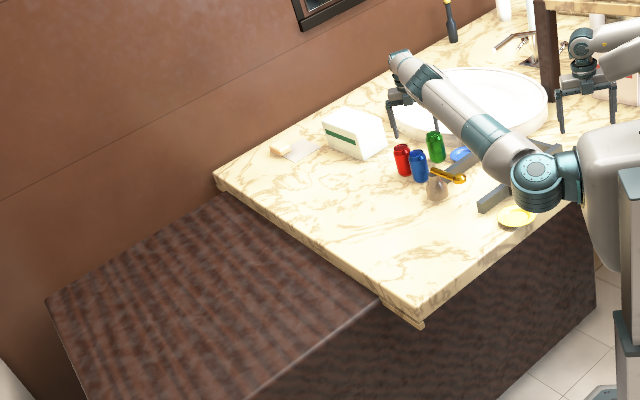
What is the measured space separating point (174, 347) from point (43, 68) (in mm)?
1096

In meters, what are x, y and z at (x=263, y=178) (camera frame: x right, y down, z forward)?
(-0.229, -0.087, 2.442)

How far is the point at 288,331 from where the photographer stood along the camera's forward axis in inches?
69.34

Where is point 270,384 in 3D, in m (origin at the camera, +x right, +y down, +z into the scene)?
(-0.133, 0.497, 1.625)

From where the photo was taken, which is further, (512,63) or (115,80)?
(512,63)

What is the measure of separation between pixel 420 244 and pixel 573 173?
62.5cm

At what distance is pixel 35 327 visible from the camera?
7.899 feet

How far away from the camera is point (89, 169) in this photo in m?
2.330

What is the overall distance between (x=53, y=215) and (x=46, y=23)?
71.0cm

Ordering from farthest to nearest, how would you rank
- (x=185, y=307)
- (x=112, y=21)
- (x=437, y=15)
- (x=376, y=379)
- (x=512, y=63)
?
(x=437, y=15) → (x=512, y=63) → (x=112, y=21) → (x=185, y=307) → (x=376, y=379)

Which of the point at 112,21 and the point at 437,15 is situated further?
the point at 437,15

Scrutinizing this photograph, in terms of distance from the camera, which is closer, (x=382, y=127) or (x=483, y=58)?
(x=382, y=127)

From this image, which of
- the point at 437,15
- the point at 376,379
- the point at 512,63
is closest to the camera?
the point at 376,379

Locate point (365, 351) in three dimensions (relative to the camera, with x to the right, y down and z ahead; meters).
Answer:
(0.135, 0.451, 1.793)

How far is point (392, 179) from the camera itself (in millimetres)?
2160

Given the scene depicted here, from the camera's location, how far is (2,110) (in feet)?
6.886

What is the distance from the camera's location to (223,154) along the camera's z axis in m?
2.634

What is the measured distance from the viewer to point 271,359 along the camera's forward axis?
1.689 meters

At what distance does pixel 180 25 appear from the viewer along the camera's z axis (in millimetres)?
2352

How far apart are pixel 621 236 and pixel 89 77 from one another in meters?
1.852

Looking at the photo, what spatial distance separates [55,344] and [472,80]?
6.719 ft

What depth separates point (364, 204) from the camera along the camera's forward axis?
2.080 meters

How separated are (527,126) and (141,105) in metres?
1.455
